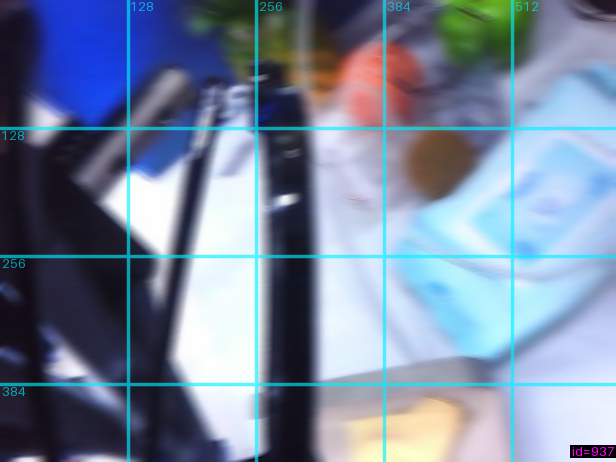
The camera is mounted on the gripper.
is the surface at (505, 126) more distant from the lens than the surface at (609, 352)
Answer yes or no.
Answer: Yes
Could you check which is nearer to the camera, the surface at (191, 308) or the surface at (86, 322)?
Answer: The surface at (86, 322)
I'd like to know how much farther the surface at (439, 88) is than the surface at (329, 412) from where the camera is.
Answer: About 3.0 inches
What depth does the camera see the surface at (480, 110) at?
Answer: About 19.0 inches
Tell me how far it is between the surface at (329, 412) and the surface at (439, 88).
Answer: About 11.8 inches
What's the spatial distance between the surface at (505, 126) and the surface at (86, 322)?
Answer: About 16.6 inches
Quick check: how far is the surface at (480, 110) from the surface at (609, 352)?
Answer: About 8.8 inches
